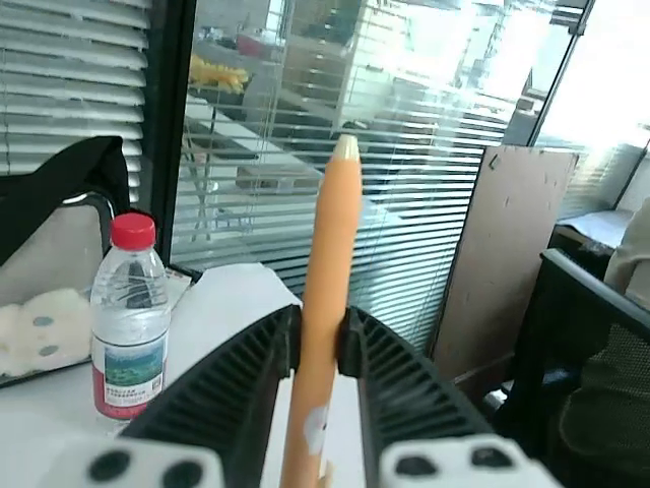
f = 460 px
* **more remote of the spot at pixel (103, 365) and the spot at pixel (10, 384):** spot at pixel (10, 384)
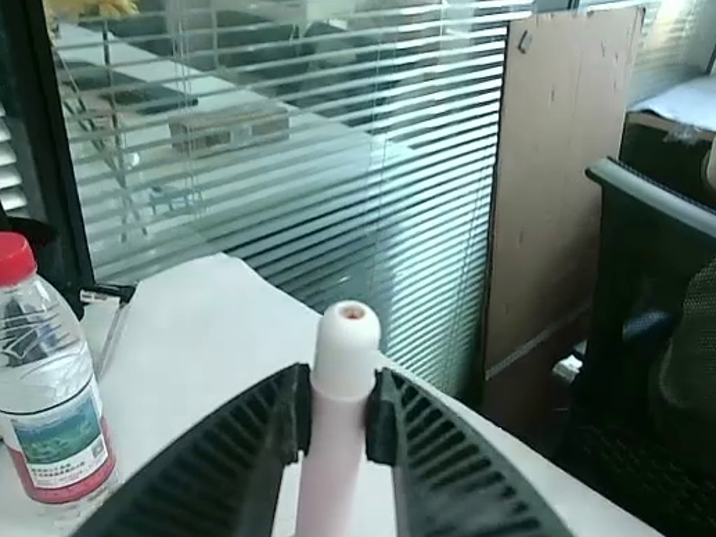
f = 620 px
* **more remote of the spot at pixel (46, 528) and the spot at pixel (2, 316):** spot at pixel (46, 528)
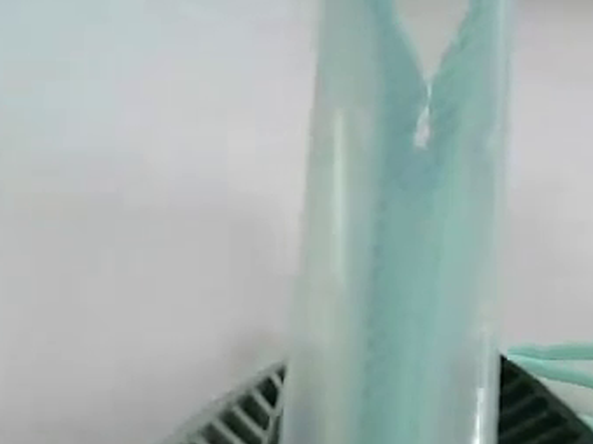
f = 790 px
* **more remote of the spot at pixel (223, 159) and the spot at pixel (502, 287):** spot at pixel (223, 159)
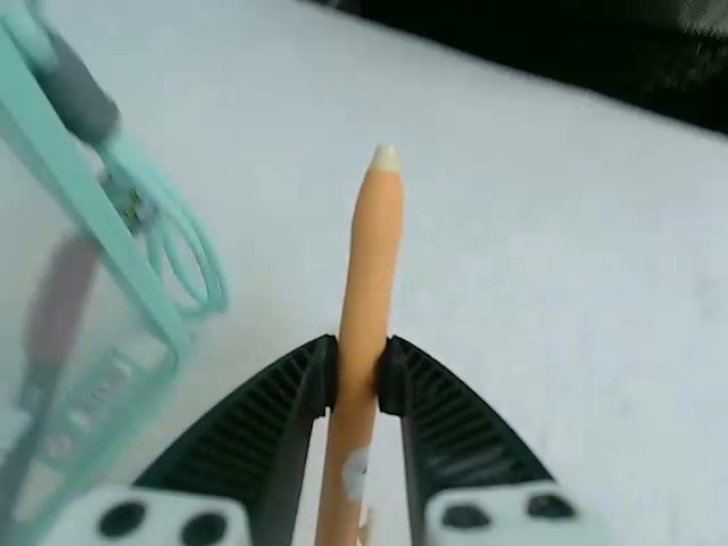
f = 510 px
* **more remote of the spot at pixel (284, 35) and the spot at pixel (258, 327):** spot at pixel (284, 35)
